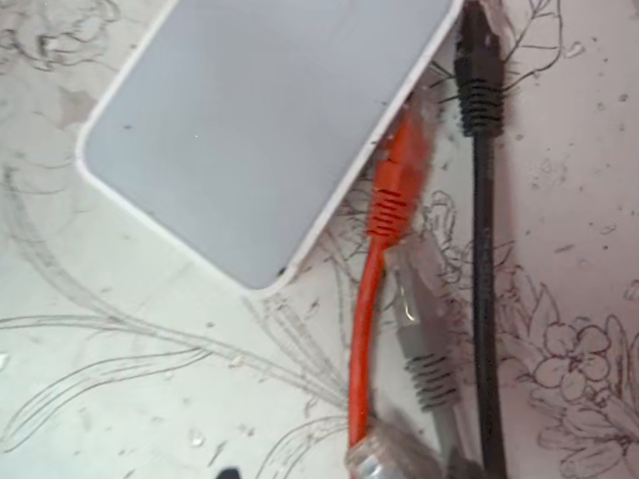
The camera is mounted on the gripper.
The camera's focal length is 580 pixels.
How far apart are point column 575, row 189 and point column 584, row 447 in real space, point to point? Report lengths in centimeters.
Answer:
7.1 cm
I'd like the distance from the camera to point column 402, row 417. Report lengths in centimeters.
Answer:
17.7 cm
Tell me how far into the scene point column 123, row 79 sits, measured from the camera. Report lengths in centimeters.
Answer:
15.9 cm
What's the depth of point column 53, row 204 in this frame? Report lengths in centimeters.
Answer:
18.3 cm
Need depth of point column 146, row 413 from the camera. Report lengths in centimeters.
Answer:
18.2 cm
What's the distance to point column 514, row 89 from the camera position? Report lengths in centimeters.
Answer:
17.5 cm
